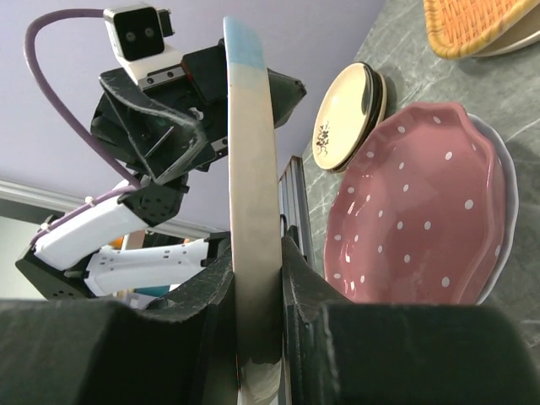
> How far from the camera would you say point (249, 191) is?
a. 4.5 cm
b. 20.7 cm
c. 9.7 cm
c
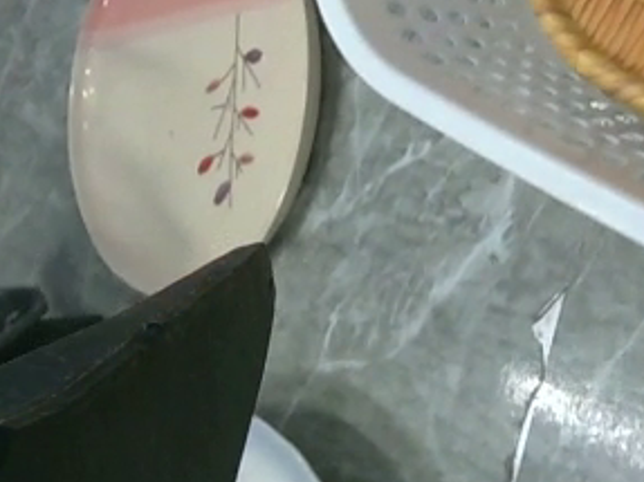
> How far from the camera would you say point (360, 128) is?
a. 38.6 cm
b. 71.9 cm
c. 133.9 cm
a
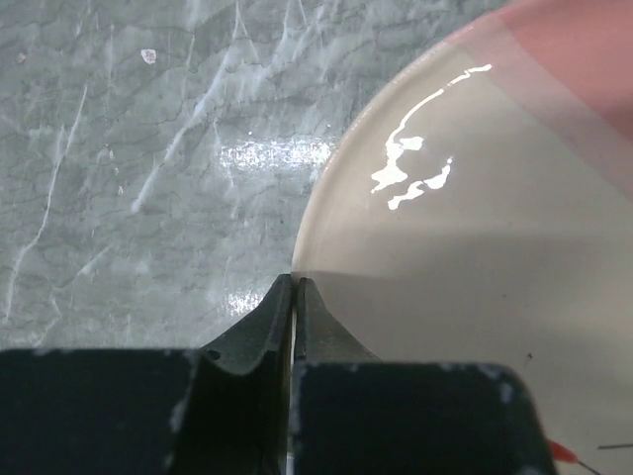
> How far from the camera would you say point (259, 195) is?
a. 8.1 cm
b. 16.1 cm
b
